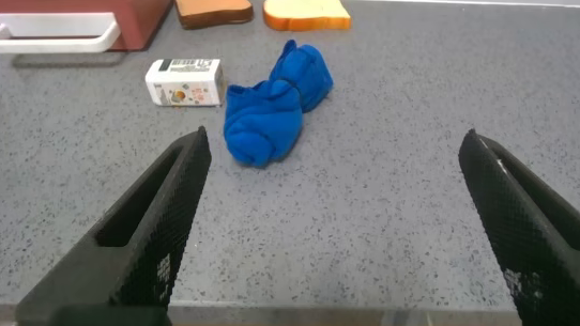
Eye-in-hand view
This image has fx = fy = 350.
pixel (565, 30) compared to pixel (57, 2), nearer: pixel (57, 2)
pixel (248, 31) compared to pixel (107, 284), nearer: pixel (107, 284)
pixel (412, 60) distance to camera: 18.8 inches
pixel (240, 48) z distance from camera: 19.9 inches
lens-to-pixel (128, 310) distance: 2.5 inches
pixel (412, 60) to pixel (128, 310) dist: 19.3 inches
